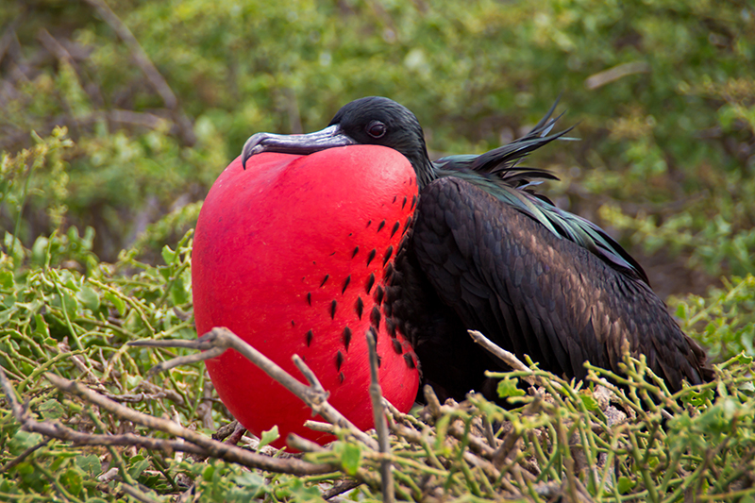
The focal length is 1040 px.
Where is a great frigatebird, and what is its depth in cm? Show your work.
Location: (502, 263)
Edges: (257, 135), (679, 388)
Span in pixels = √((679 - 257)² + (388 - 135)²) = 492 px
Actual span ≈ 52.3 cm
Depth = focal length · actual span / span in pixels = 1040 · 52.3 / 492 = 110.6 cm
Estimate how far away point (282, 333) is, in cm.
93.8
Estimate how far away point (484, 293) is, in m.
1.06
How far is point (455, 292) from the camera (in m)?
1.06
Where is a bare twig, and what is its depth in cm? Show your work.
Location: (190, 433)
Edges: (48, 377), (331, 470)
Span in pixels = √((331 - 48)² + (470 - 377)²) = 298 px
Actual span ≈ 21.5 cm
Depth = focal length · actual span / span in pixels = 1040 · 21.5 / 298 = 75.0 cm
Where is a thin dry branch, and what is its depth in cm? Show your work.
Location: (268, 366)
Edges: (134, 342), (376, 442)
Span in pixels = √((376 - 134)² + (442 - 342)²) = 262 px
Actual span ≈ 18.9 cm
Depth = focal length · actual span / span in pixels = 1040 · 18.9 / 262 = 75.0 cm
